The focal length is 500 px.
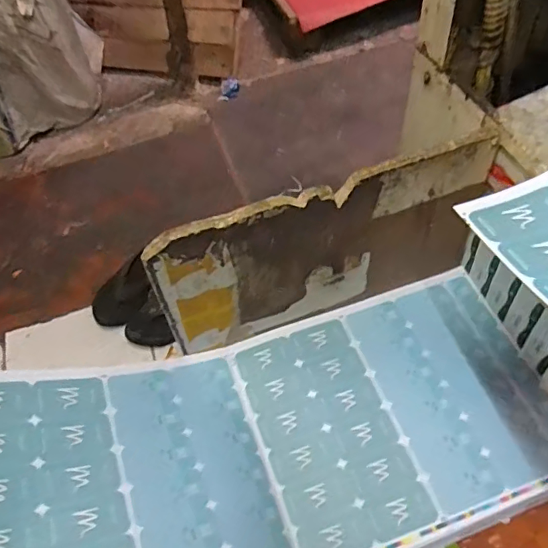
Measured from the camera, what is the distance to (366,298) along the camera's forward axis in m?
0.877

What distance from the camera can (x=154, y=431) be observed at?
27.81 inches

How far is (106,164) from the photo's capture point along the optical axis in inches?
56.16

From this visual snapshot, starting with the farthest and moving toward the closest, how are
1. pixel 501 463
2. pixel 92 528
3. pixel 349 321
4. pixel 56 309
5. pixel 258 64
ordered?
pixel 258 64 → pixel 56 309 → pixel 349 321 → pixel 501 463 → pixel 92 528

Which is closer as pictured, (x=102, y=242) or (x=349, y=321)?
(x=349, y=321)

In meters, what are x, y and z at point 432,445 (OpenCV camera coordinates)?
(0.228, 0.248, 0.728)

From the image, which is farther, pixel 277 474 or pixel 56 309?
pixel 56 309

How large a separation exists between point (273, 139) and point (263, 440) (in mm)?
930

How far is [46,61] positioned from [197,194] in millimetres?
554

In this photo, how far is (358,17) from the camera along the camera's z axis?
1692mm

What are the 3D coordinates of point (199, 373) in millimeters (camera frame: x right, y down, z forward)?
(-118, 158, 794)

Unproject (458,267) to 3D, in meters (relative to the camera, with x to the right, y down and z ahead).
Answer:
(0.324, -0.010, 0.891)

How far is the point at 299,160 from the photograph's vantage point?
1.374 meters

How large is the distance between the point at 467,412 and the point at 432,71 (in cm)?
52.8

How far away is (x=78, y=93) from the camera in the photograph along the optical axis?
1.467 m

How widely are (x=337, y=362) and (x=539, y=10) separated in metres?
0.595

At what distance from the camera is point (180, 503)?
0.638 metres

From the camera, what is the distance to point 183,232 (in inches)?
24.00

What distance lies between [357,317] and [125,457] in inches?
16.67

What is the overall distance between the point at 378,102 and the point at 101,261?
0.896 meters

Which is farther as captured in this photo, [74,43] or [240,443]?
[74,43]

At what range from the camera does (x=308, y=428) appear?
2.467 ft

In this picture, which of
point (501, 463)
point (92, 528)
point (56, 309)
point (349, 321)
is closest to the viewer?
point (92, 528)
